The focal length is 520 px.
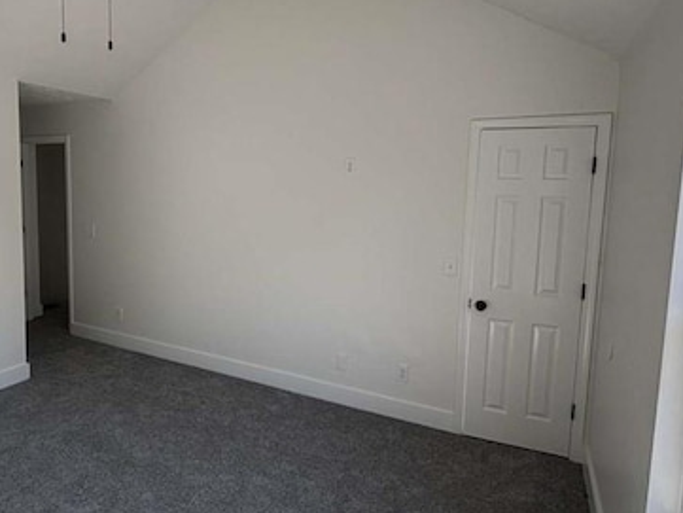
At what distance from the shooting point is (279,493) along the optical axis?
280 centimetres

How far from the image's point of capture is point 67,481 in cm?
268

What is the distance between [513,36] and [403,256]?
149 centimetres

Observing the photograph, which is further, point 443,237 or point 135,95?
point 135,95

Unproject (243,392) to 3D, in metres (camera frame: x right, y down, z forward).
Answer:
(-0.80, 1.06, 4.02)

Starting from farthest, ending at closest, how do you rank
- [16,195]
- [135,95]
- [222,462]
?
[135,95]
[16,195]
[222,462]

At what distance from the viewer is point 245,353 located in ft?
14.0

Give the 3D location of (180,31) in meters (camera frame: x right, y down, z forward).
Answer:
(-1.36, -1.89, 4.08)

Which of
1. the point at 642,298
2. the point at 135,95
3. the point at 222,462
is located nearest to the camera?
the point at 642,298

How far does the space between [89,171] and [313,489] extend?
357 cm

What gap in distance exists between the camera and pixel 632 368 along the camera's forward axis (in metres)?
2.23

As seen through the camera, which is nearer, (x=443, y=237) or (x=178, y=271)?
(x=443, y=237)

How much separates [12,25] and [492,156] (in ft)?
10.6

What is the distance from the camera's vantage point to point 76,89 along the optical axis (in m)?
4.06

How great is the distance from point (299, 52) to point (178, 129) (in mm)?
1267

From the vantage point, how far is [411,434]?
3.59 metres

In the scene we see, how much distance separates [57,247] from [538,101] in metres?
5.47

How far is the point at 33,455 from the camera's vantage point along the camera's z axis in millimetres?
2889

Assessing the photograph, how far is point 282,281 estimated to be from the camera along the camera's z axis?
4.04 metres

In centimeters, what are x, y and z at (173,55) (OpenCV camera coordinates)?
(-145, -171, 416)

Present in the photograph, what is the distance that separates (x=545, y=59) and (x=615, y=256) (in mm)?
1199

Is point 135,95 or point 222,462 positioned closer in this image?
point 222,462

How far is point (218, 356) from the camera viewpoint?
14.3 feet
